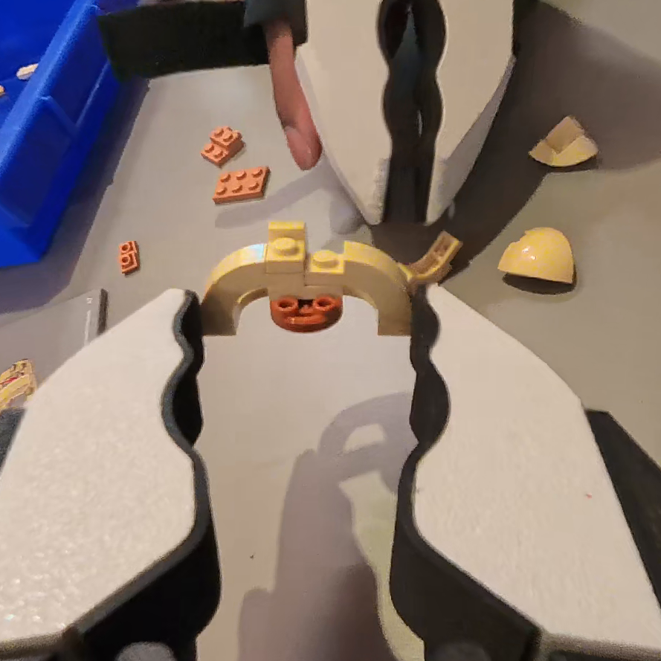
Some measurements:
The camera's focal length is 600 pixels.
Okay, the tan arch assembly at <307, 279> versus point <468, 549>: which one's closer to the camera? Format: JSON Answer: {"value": "point <468, 549>"}
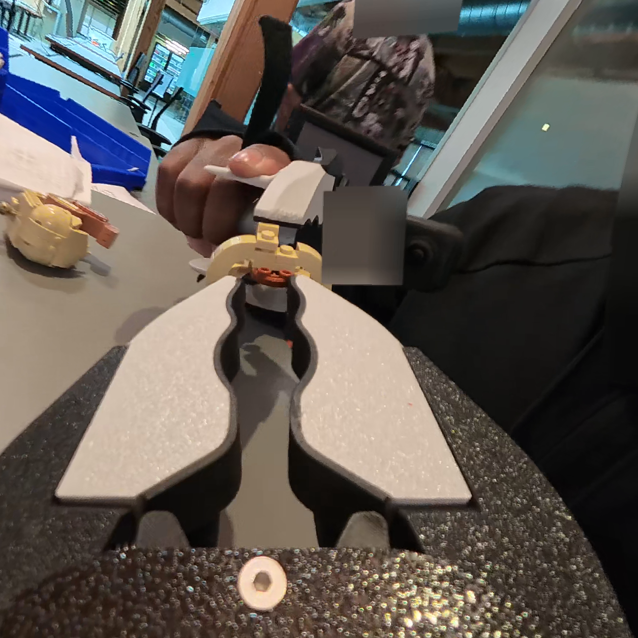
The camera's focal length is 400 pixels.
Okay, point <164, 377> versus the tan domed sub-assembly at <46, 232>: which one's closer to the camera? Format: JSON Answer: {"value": "point <164, 377>"}
